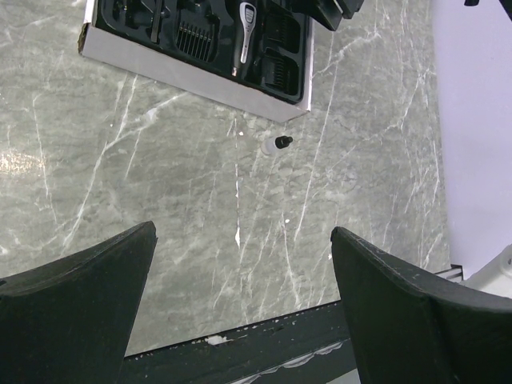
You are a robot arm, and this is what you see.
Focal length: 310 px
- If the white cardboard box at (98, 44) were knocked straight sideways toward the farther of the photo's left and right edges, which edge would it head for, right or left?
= right
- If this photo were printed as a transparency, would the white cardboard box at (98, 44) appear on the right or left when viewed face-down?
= right
